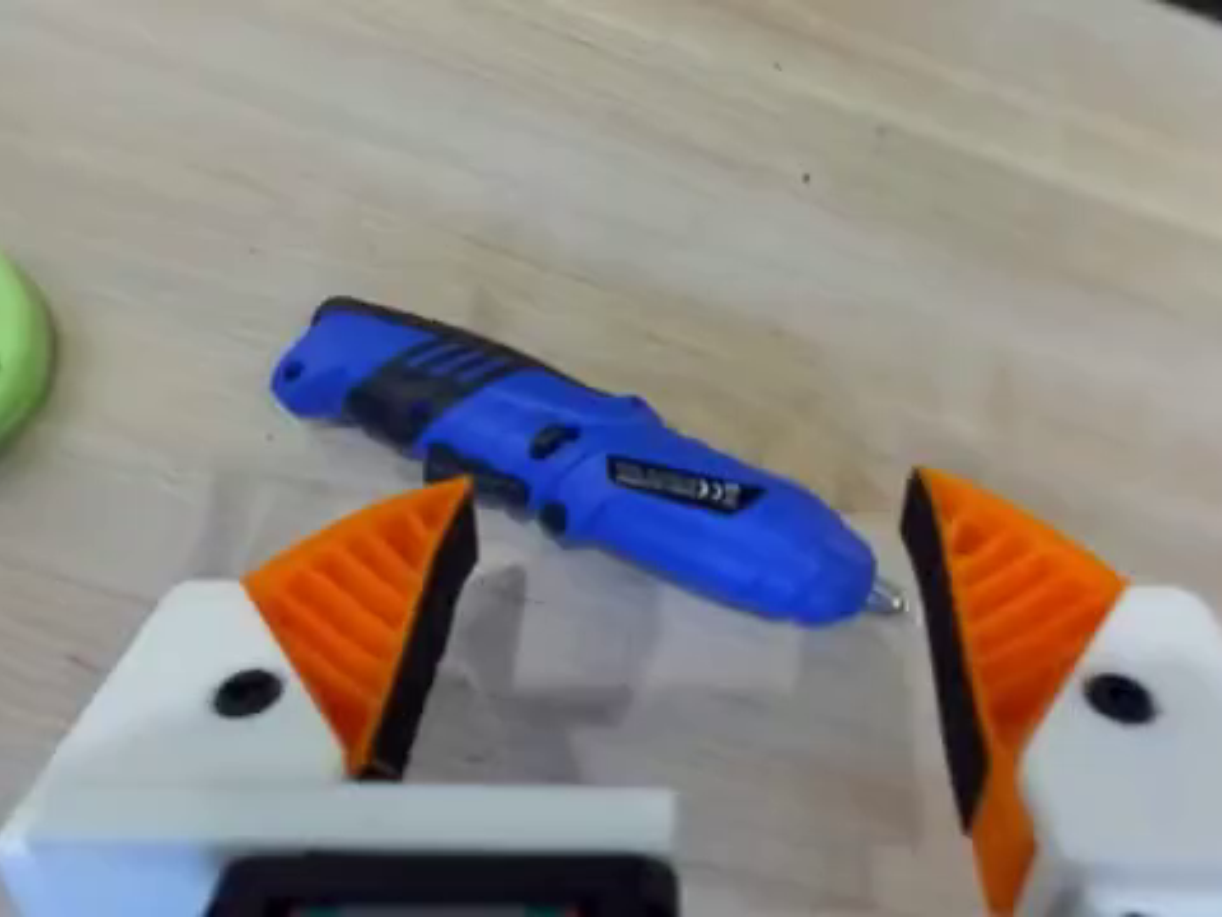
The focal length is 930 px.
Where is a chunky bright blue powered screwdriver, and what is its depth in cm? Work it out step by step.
Pixel: (571, 454)
Endpoints: (567, 544), (626, 394)
Apparent span = sqrt((626 - 567)^2 + (544 - 394)^2) = 161 px
Physical span ≈ 5.3 cm
Depth = focal length * physical span / apparent span = 930 * 5.3 / 161 = 30.6 cm
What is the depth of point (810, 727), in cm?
32.3
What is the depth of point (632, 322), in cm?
35.9
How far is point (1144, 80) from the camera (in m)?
0.46
